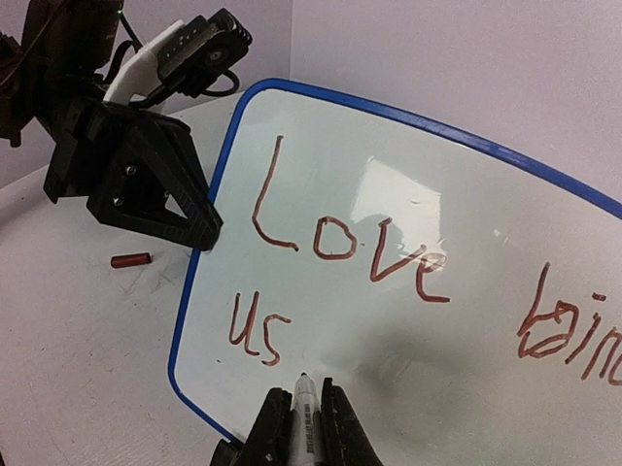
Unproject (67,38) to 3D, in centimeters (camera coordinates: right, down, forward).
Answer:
(-15.4, -12.8, 15.5)

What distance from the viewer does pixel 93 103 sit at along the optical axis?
5.88 inches

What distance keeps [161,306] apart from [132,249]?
9.1cm

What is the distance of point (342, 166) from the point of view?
0.14 meters

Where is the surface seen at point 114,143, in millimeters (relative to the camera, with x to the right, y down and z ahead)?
(-105, -50, 162)

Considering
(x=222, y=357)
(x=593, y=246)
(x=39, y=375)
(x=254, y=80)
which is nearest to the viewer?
(x=593, y=246)

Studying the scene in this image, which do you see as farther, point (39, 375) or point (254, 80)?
point (254, 80)

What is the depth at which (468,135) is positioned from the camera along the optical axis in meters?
0.12

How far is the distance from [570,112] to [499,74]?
0.13 metres

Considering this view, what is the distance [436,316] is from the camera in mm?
127

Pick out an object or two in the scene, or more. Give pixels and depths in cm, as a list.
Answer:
- marker [304,403]: 8.6 cm

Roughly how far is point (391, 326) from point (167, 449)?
0.19m

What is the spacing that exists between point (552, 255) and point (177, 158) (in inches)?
7.37

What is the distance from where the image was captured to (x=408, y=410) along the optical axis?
13.3cm

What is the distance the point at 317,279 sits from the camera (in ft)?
0.49

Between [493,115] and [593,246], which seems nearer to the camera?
[593,246]

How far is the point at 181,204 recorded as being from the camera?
17.0 centimetres

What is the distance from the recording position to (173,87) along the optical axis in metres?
0.17
